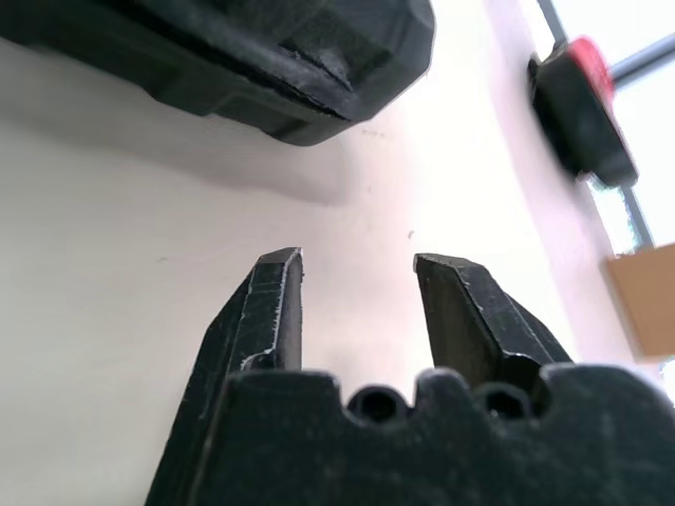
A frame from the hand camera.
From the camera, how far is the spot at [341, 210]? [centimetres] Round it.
Looks like 17 cm.

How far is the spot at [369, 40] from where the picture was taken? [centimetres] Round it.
Around 11 cm.

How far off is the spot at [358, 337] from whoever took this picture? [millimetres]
151 mm or so.

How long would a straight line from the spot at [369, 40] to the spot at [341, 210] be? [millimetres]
Looks like 69 mm.

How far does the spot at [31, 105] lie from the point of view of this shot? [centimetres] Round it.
The spot at [31, 105] sits about 10 cm away.

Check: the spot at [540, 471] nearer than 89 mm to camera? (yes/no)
Yes

